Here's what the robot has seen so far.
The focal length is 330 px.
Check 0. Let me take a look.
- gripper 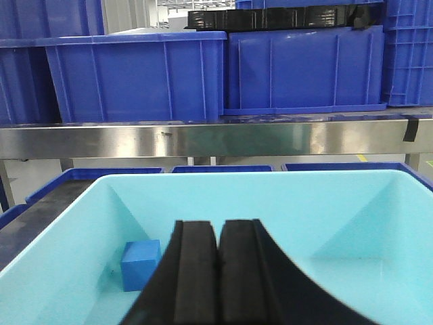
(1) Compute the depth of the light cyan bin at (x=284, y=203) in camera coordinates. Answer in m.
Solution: 0.360 metres
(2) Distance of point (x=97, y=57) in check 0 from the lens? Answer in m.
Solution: 0.624 metres
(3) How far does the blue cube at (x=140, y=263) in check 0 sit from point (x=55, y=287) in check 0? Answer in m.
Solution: 0.082 metres
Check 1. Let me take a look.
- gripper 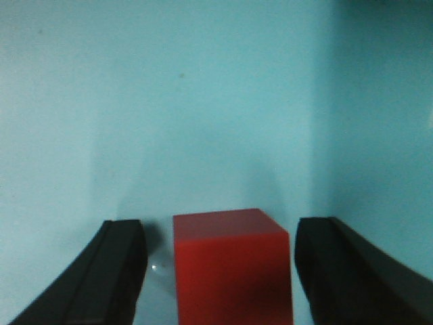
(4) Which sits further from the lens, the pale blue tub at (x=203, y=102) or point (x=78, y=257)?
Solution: the pale blue tub at (x=203, y=102)
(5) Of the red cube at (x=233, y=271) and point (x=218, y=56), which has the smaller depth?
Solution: the red cube at (x=233, y=271)
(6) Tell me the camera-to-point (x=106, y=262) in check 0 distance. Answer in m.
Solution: 0.354 metres
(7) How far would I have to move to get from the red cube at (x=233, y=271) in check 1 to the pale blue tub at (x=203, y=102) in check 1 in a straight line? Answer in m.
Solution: 0.072 metres
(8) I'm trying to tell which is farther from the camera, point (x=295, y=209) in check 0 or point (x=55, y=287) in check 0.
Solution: point (x=295, y=209) in check 0
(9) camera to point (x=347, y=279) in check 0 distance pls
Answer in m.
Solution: 0.340 metres
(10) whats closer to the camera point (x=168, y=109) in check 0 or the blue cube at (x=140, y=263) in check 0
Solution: the blue cube at (x=140, y=263) in check 0
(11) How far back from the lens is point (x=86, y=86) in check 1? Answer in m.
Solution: 0.139 metres
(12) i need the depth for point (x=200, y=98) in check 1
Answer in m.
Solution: 0.146 metres
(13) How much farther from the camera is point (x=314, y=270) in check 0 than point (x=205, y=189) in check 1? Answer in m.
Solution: 0.207 metres
